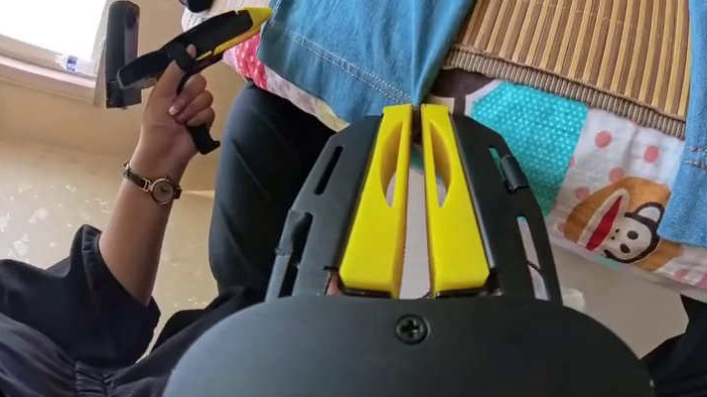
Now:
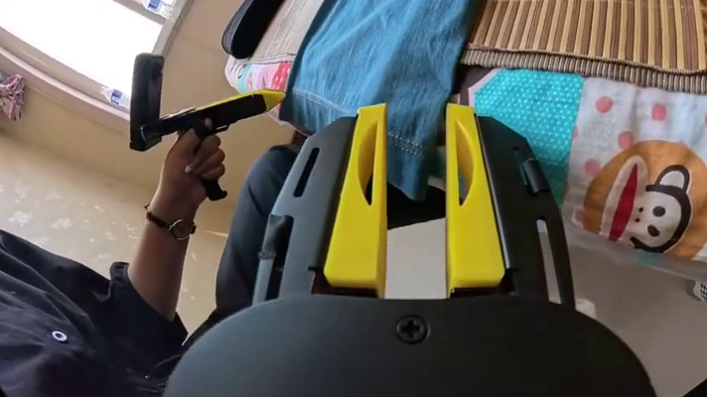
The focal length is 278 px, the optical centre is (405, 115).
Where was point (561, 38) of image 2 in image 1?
[571, 59]
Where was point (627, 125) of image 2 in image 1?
[620, 162]
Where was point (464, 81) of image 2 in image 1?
[458, 85]
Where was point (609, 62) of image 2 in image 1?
[615, 96]
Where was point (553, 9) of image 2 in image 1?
[566, 21]
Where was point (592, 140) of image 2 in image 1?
[586, 171]
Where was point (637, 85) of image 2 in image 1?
[638, 124]
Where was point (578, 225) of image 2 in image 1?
[559, 233]
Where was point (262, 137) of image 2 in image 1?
[225, 85]
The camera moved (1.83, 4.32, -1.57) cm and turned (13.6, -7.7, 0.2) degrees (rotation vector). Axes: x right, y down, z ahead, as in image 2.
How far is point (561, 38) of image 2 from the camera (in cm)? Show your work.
Match in image 1: (571, 59)
Lens distortion: too large to triangulate
Depth ≈ 13.8 cm
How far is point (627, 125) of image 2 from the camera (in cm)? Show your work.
Match in image 1: (620, 162)
Lens distortion: too large to triangulate
Depth ≈ 10.8 cm
